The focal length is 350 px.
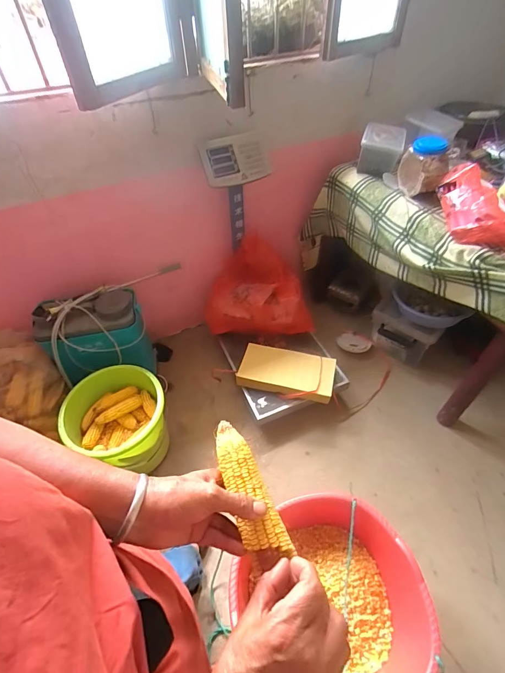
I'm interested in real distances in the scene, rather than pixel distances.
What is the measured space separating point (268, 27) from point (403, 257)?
103.2 centimetres

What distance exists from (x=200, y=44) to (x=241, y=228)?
0.98 meters

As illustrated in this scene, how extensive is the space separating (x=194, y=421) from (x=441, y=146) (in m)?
1.40

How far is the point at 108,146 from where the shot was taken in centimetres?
112.0

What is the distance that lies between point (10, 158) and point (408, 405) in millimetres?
1678

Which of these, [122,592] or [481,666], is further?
[481,666]

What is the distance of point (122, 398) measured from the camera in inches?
50.94

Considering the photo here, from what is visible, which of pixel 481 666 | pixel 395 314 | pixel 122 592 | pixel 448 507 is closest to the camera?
pixel 122 592

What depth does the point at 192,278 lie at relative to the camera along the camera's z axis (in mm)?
1641

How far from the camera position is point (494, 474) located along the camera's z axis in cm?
130.6

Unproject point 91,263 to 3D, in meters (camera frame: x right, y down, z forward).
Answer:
(-0.613, -0.280, 1.338)

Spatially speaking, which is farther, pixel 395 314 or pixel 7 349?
pixel 395 314

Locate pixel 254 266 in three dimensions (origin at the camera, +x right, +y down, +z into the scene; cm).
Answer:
(0.8, -31.6, 157.5)

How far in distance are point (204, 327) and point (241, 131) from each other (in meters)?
0.89

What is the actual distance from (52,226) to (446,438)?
66.41 inches

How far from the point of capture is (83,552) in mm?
244

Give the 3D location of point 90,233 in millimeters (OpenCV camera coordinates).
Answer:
(-594, -376, 1281)

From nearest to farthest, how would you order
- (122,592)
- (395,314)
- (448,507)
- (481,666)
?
1. (122,592)
2. (481,666)
3. (448,507)
4. (395,314)

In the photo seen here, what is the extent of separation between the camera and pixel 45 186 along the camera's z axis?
114.1cm

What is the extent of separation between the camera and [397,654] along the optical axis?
0.94 metres

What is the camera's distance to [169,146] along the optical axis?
4.078ft

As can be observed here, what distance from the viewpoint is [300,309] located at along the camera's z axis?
154.4cm
